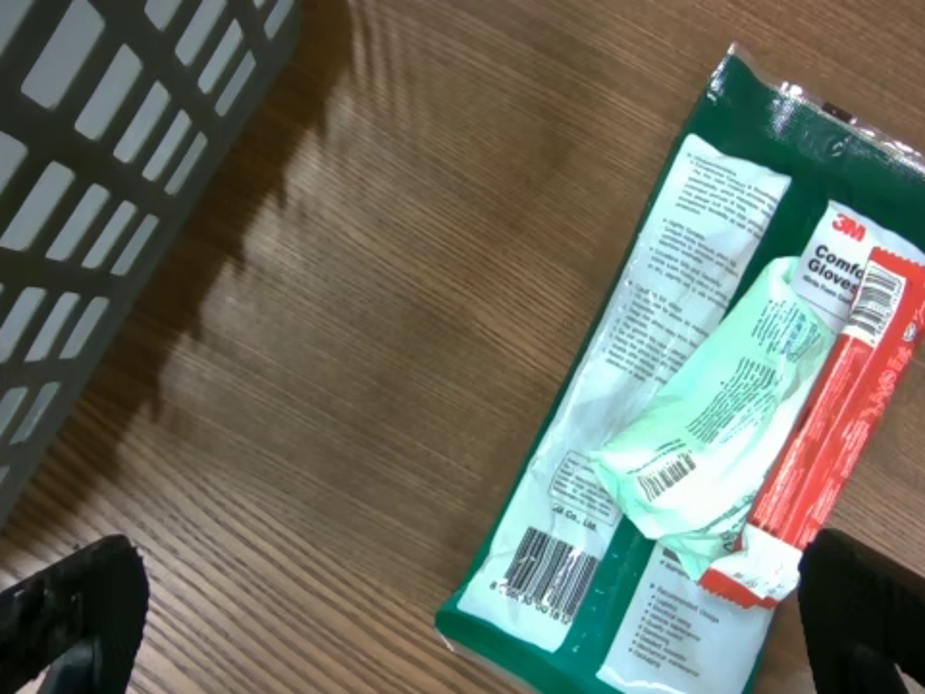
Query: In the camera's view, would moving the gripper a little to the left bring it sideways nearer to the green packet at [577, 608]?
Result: no
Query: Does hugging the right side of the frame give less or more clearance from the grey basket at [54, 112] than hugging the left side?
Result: more
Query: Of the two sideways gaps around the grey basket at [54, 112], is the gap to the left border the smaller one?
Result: yes
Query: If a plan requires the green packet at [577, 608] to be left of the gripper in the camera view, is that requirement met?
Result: no
